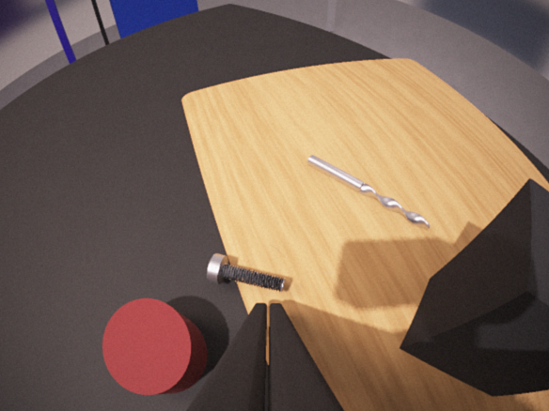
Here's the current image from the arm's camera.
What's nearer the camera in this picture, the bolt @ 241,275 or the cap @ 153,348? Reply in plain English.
It looks like the cap is nearer.
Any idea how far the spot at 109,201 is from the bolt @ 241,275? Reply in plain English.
Around 12.0 cm.
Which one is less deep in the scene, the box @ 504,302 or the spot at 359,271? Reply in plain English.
The box @ 504,302.
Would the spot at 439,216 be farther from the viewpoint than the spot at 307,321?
Yes.
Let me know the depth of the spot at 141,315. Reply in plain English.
10.4 cm, roughly.
